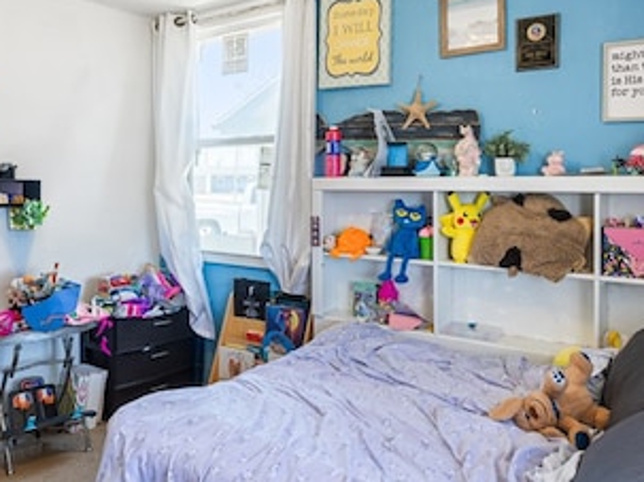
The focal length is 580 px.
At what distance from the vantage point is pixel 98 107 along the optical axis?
12.1 feet

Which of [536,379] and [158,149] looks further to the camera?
[158,149]

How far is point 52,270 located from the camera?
350cm

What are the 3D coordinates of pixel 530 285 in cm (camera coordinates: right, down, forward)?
(96, 20, 270)

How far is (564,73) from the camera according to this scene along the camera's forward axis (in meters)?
2.57

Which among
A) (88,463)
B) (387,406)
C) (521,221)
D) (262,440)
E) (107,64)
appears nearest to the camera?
(262,440)

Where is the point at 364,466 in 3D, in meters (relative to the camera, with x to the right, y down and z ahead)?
(0.11, 0.58, 1.54)

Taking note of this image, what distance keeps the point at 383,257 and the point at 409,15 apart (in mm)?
1282

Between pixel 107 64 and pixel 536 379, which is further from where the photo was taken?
pixel 107 64

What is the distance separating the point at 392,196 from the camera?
10.1 feet

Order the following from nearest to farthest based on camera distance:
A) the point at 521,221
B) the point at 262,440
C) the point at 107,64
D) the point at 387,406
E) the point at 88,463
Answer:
the point at 262,440, the point at 387,406, the point at 521,221, the point at 88,463, the point at 107,64

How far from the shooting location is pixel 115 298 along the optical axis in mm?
3583

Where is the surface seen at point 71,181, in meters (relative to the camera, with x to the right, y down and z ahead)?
(-1.58, -0.38, 3.59)

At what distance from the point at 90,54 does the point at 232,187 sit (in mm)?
1249

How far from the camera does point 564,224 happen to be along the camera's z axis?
8.11 ft

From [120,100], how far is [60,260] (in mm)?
1121

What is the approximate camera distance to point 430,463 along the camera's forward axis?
5.19 ft

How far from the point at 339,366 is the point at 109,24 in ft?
9.06

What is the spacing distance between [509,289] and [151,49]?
9.40 ft

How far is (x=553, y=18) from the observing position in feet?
8.38

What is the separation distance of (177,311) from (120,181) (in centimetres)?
97

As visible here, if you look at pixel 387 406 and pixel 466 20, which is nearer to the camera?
pixel 387 406

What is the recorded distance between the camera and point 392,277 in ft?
9.90
